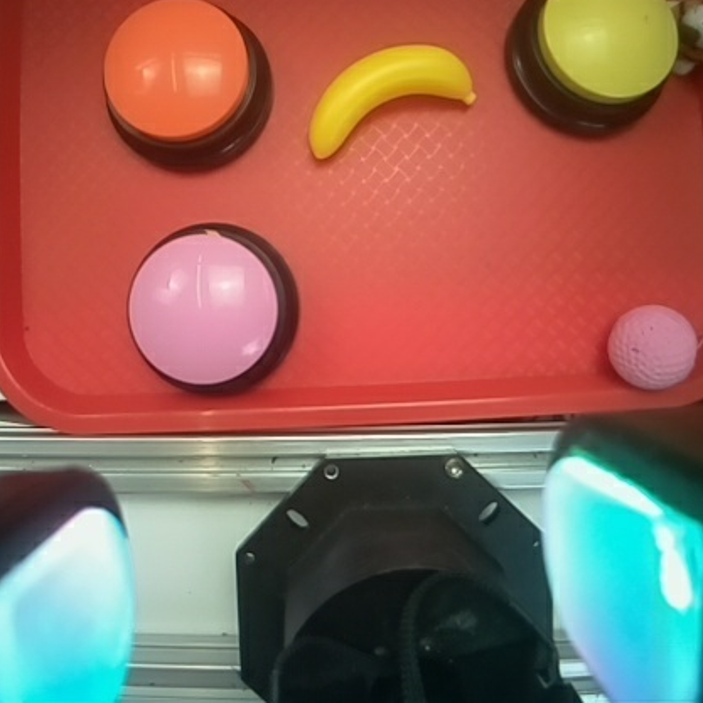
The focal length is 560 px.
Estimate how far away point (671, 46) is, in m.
0.26
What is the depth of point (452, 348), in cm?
28.8
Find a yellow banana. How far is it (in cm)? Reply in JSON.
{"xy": [386, 93], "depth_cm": 28.0}
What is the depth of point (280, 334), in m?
0.27
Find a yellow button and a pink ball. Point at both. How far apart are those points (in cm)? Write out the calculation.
Yellow button: pixel (602, 37), depth ≈ 25.6 cm
Pink ball: pixel (653, 346), depth ≈ 25.7 cm
Difference across the image ≈ 14.8 cm
Depth difference = 25.7 - 25.6 = 0.1 cm
Straight-line distance = √(difference across the image² + depth difference²) = √(14.8² + 0.1²) = 14.8 cm
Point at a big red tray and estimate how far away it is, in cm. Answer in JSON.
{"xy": [386, 314], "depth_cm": 28.9}
